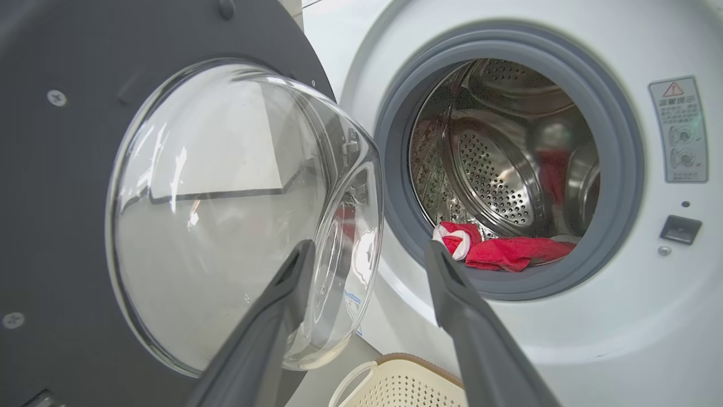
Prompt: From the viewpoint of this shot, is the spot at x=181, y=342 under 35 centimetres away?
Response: Yes.

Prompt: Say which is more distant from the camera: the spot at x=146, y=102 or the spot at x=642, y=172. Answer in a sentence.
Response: My answer is the spot at x=642, y=172.

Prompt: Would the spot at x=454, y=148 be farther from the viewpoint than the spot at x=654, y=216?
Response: Yes.

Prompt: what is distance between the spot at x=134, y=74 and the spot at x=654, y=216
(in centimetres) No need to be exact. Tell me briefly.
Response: About 41 centimetres, straight-line.

